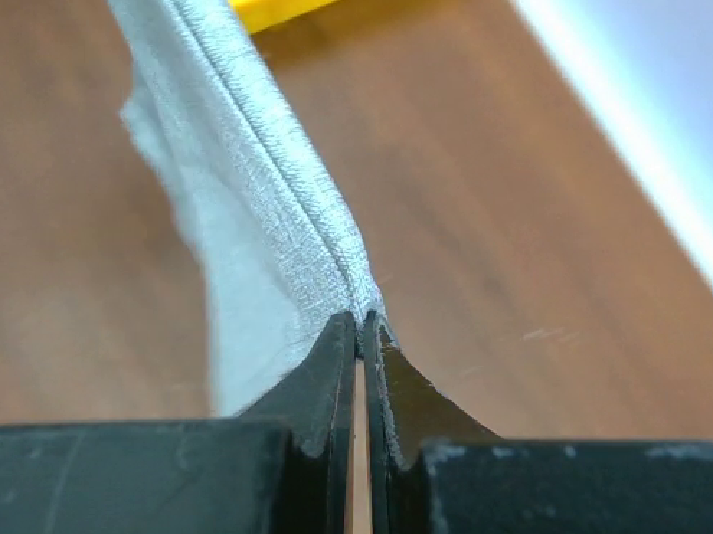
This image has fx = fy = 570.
Input: The surface at [581, 419] to the surface at [572, 467], how far? A rough figure will do. Say it as you would aloud.
Output: Forty-one centimetres.
Input: the depth at the surface at [525, 347]? A rough figure will do. Say it as you would aloud.
Output: Forty-one centimetres.
Input: Can you tell me which is farther away, the surface at [74, 406] or the surface at [519, 213]?
Output: The surface at [519, 213].
Input: I want to know how far the surface at [388, 212] is from the camera. A rough figure will do. Say it as you would aloud.
Output: Forty-two centimetres.
Input: I want to know how far the surface at [198, 331] is from the camera. A rough figure will do. Say it as you would aloud.
Output: Thirty-nine centimetres.
